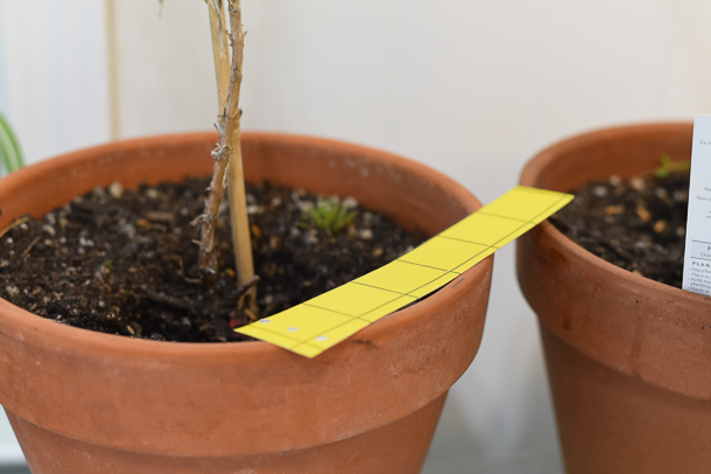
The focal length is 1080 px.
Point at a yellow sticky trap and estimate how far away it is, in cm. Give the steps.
Location: (406, 274)
Endpoints: (240, 333), (569, 195)
Size in the image = sqrt((569 - 240)^2 + (333 - 195)^2) = 357 px
Physical size: about 17.0 cm
Distance from the camera = focal length * physical size / size in the image = 1080 * 17.0 / 357 = 51.4 cm
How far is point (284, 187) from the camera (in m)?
0.695
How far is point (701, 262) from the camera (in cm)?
53.0
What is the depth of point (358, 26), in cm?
73.7
